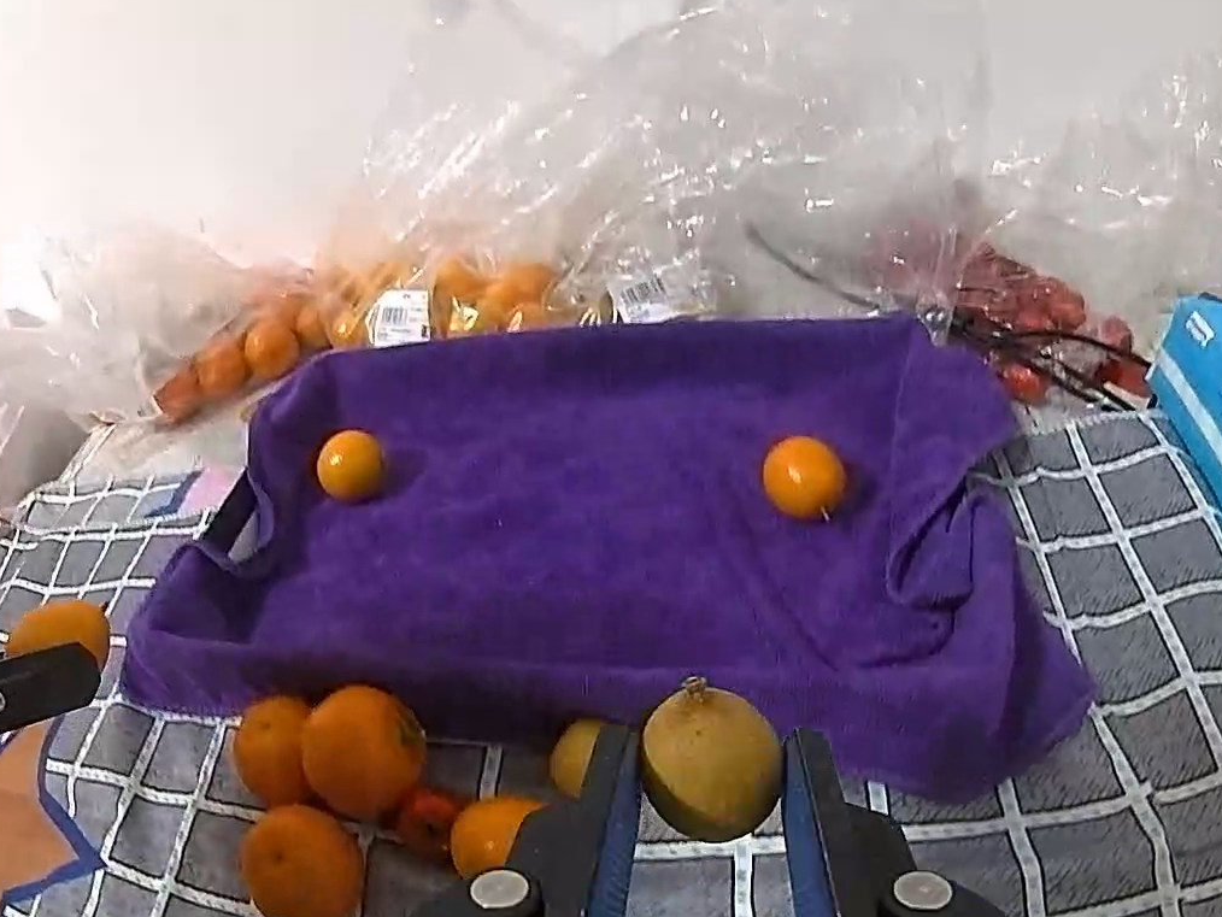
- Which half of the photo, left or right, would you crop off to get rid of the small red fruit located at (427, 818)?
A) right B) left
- B
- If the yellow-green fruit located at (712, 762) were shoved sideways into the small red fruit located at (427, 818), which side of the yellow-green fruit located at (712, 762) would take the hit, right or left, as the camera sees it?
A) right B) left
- B
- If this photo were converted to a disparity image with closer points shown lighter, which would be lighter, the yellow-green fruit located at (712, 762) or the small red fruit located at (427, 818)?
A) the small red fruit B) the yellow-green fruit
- B
